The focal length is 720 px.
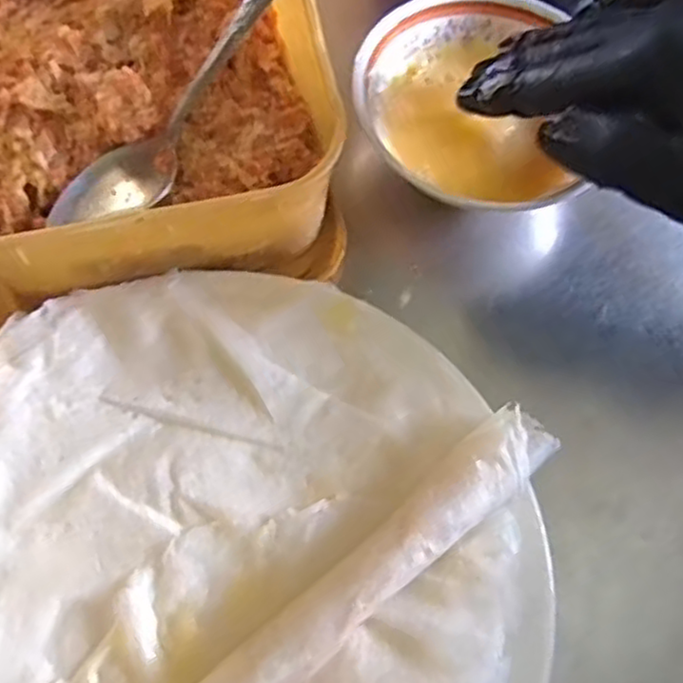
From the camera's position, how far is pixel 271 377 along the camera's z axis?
0.284 m

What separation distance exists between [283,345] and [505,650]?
0.143 metres

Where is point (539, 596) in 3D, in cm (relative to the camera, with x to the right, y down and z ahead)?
(7.5, 9.6, 26.3)

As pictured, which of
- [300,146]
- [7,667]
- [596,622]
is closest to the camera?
[7,667]

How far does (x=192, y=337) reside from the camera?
28.8cm

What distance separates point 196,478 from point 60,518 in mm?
51

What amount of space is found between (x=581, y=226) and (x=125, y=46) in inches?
8.93

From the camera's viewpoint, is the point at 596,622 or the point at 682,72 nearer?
the point at 682,72

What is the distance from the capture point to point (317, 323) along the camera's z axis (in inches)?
11.72

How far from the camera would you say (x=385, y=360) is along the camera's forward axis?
0.295m

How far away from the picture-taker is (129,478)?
0.271 meters

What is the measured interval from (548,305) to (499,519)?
0.119m

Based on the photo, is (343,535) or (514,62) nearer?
(343,535)

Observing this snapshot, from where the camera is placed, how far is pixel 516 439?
26.2 centimetres

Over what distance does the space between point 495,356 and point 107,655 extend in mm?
204

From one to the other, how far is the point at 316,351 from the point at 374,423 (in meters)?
0.038

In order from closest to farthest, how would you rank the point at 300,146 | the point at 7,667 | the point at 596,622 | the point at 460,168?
the point at 7,667
the point at 596,622
the point at 300,146
the point at 460,168

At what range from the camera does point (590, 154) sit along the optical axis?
26.1cm

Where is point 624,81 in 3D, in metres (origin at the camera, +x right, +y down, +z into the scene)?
(0.103, -0.093, 0.262)

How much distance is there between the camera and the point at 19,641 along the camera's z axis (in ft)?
0.816

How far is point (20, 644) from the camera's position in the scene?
249 millimetres

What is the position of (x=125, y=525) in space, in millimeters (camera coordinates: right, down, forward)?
(-80, 69, 265)
